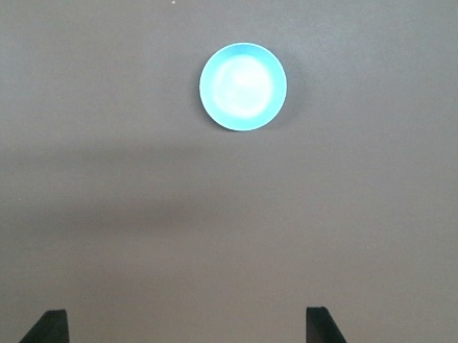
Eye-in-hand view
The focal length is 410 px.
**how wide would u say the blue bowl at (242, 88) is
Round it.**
13 centimeters.

